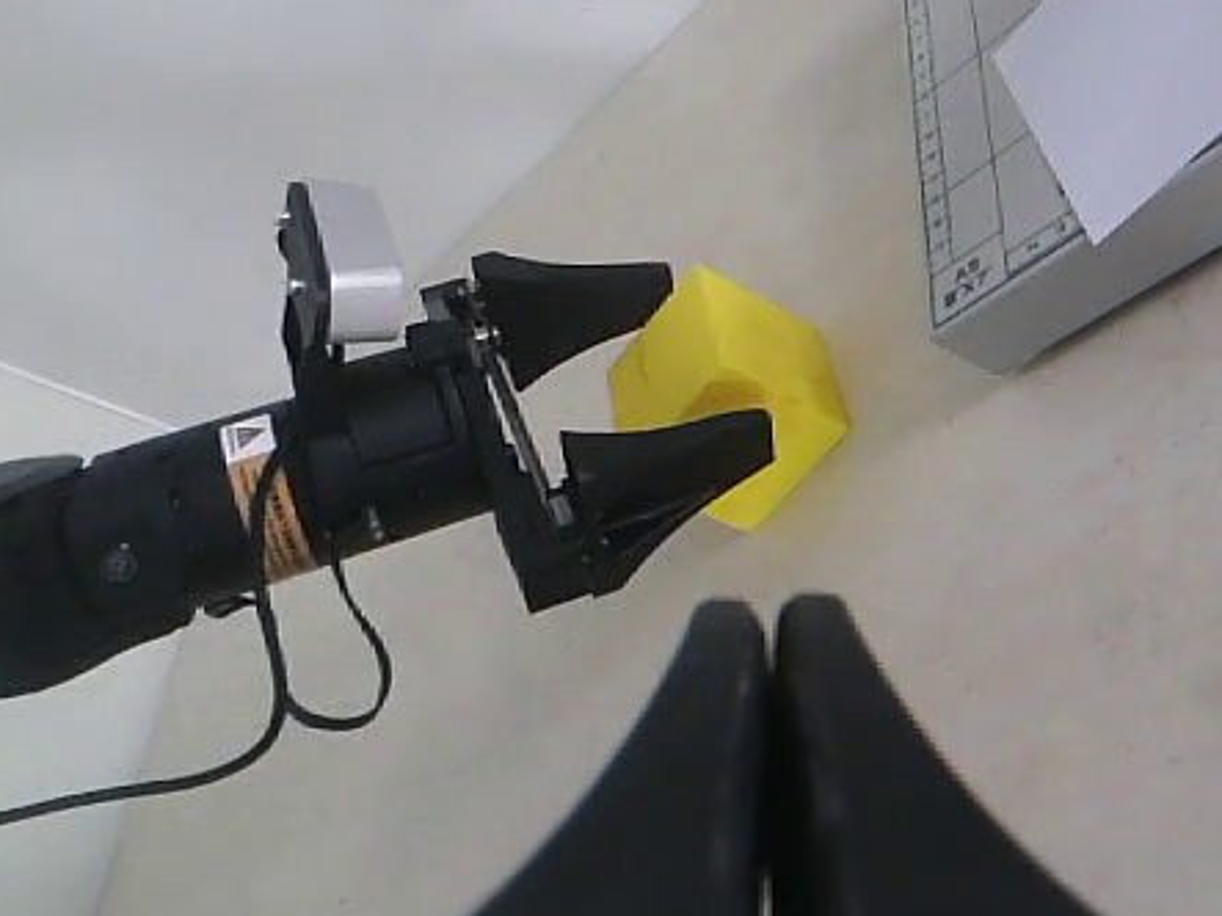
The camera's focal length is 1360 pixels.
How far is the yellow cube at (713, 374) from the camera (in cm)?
50.3
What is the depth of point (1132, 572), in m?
0.367
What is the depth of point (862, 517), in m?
0.468
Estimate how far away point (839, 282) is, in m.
0.541
